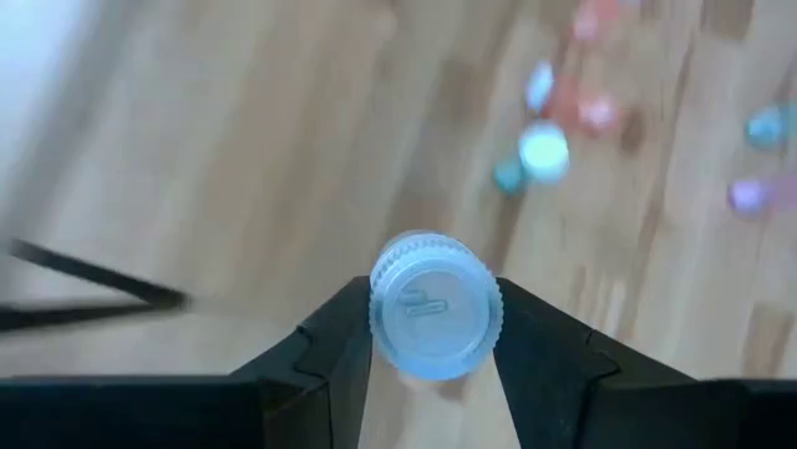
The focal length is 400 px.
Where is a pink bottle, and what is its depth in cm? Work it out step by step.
Pixel: (756, 195)
Edge pixels: (761, 179), (765, 209)
Span in the image = sqrt((765 - 761)^2 + (209 - 179)^2) = 30 px
Physical span ≈ 2.2 cm
Distance from the camera = focal length * physical span / span in the image = 400 * 2.2 / 30 = 29.3 cm
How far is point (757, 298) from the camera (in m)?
0.29
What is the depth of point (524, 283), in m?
0.28
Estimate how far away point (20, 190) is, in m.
0.26
